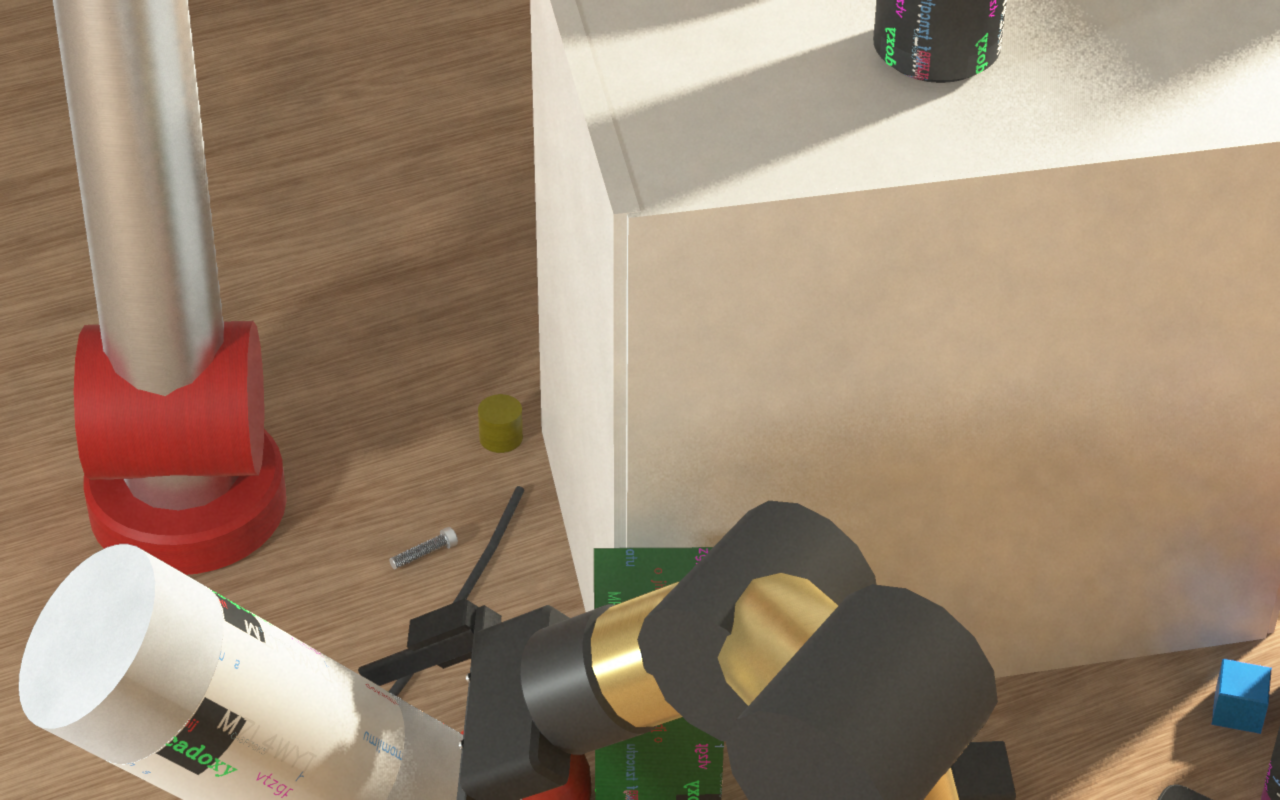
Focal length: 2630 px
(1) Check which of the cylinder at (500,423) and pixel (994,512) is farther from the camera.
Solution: The cylinder at (500,423).
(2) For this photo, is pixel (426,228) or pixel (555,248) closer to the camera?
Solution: Pixel (555,248).
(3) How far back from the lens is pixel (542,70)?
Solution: ~1.48 m.
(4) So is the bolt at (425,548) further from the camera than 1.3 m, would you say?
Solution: Yes.
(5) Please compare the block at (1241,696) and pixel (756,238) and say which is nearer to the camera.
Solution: Pixel (756,238).
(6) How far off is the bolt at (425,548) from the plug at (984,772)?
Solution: ~0.38 m.
